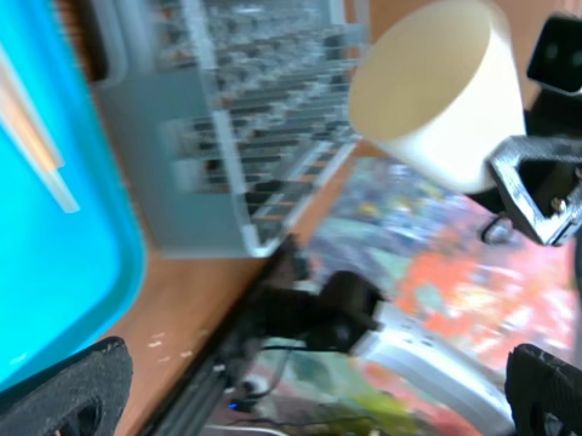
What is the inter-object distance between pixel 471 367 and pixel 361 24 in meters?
0.544

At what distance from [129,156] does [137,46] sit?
0.089 m

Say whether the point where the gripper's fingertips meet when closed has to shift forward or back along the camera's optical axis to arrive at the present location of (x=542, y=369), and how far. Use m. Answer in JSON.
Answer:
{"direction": "back", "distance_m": 0.018}

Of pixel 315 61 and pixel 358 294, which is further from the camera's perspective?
pixel 315 61

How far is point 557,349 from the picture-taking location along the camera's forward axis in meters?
0.962

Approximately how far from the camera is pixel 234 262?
495mm

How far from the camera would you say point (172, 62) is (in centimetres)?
28.3

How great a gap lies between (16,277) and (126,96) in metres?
0.147

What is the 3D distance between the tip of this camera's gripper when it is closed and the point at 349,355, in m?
0.357

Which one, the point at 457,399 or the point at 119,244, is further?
the point at 457,399

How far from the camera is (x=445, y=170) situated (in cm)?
19.5

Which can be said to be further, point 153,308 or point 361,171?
point 361,171

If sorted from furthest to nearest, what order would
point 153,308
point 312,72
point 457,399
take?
point 312,72 → point 457,399 → point 153,308

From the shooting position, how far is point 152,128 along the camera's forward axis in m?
0.313

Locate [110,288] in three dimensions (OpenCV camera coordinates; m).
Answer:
(-0.145, 0.057, 0.328)

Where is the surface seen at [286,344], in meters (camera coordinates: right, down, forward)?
(-0.005, 0.152, 0.474)

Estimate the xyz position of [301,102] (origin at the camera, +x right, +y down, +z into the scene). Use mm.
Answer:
(16, -176, 600)

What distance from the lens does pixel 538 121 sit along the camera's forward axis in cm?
25.5

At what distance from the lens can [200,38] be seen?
271mm

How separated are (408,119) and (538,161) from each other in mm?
106

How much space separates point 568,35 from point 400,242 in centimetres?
78.7

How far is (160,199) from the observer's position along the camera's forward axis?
0.346m

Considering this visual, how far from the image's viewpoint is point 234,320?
0.469 meters

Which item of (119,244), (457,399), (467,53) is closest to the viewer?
(467,53)

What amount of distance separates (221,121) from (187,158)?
0.145 feet

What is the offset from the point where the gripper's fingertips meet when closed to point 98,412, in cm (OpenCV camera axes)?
(-4.7, 0.7, -0.9)

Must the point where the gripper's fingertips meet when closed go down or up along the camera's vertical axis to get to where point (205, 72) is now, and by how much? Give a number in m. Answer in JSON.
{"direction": "up", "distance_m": 0.135}
